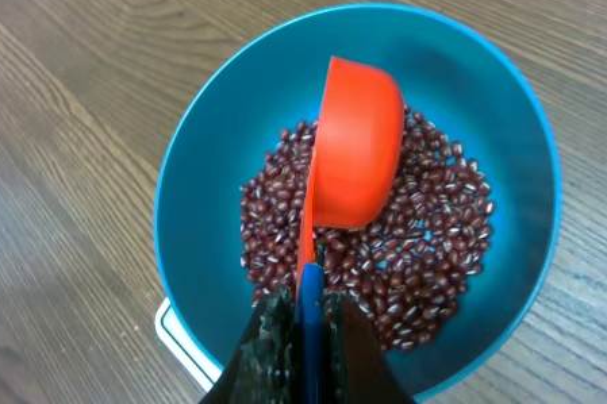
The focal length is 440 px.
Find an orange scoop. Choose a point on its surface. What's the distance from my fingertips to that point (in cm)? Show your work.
Where the fingertips would meet: at (322, 319), depth ≈ 9.5 cm
Orange scoop: at (358, 135), depth ≈ 13.9 cm
Forward = object depth - fingertip depth = 13.9 - 9.5 = 4.4 cm
Right of the fingertips ≈ 1.1 cm
Down from the fingertips ≈ -4.2 cm
Straight-line distance = sqrt(forward^2 + right^2 + down^2) = sqrt(4.4^2 + 1.1^2 + (-4.2)^2) = 6.2 cm
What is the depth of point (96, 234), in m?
0.335
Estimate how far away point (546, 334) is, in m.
0.225
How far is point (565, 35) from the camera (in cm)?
27.5
